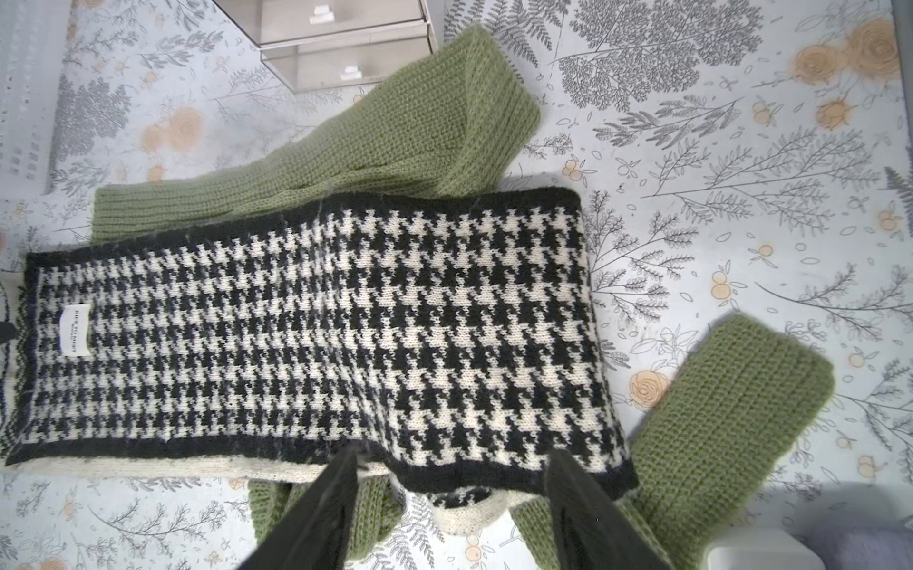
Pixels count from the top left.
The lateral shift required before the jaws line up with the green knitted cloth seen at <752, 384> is 216 mm to the right.
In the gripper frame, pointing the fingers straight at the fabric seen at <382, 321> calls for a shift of 51 mm to the left and 34 mm down.
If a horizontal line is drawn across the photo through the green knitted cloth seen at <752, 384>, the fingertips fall below it.
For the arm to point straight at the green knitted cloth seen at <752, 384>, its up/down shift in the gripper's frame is 76 mm down.
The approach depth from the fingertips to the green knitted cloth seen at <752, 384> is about 116 mm.
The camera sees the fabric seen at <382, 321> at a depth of 224 mm.
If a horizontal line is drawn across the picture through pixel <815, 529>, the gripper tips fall above it.
